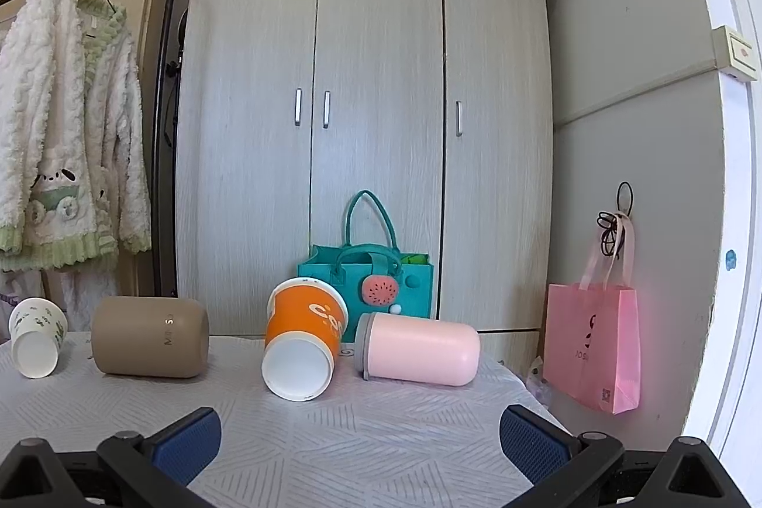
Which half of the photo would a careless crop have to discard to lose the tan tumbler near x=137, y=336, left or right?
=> Left
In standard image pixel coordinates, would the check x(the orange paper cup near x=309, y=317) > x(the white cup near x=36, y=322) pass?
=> Yes
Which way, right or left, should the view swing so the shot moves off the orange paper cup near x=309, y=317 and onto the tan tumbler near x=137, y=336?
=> Left
